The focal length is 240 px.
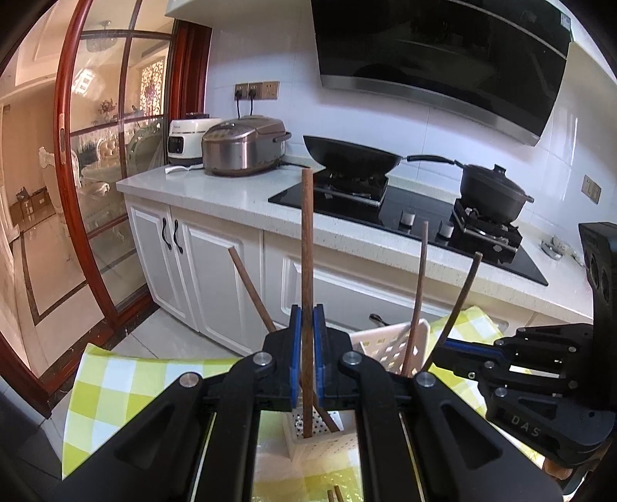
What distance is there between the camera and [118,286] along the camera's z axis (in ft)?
3.443

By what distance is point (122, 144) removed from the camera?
2.704ft

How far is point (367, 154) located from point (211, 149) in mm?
530

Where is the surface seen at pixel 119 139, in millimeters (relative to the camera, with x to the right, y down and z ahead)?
(-934, -571, 799)

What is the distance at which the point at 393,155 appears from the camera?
1.908 ft

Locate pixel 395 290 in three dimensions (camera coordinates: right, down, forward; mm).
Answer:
(202, 83, 516)

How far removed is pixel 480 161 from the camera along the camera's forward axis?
28.62 inches

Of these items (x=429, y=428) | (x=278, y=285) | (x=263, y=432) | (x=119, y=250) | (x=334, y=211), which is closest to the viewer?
(x=429, y=428)

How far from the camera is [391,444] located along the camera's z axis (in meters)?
0.043

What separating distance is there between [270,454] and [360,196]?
24.82 inches

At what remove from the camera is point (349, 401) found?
65mm

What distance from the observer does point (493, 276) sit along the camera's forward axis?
392 millimetres

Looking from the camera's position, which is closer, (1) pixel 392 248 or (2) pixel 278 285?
(1) pixel 392 248

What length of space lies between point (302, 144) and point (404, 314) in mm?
839

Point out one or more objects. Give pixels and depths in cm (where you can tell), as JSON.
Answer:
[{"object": "wok", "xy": [351, 156], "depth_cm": 57.4}, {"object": "rice cooker", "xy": [243, 145], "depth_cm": 72.5}, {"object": "black pot", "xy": [493, 192], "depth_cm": 47.8}, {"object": "upright brown chopstick", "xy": [307, 247]}]

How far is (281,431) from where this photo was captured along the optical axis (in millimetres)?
226

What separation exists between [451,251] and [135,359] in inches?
24.97

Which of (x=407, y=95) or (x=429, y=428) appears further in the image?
(x=407, y=95)
